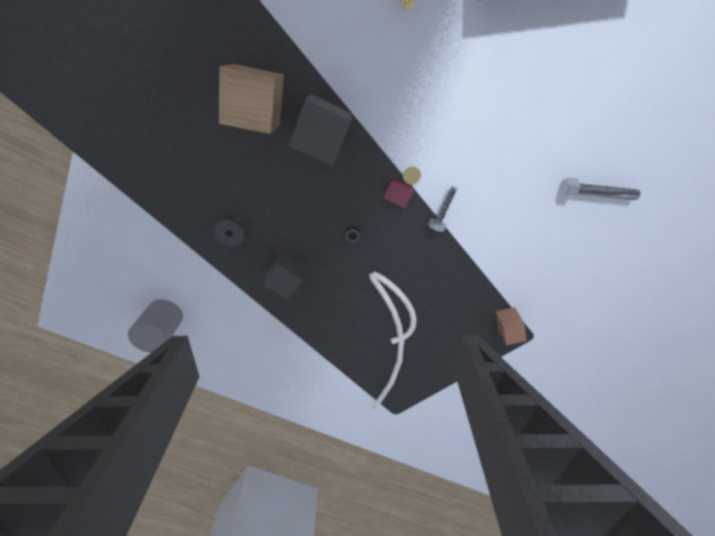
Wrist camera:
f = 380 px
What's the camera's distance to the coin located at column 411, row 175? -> Its depth is about 39.9 centimeters.
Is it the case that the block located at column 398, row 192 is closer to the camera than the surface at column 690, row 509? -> yes
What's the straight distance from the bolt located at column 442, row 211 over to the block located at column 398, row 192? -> Best guess: 5.3 centimeters.
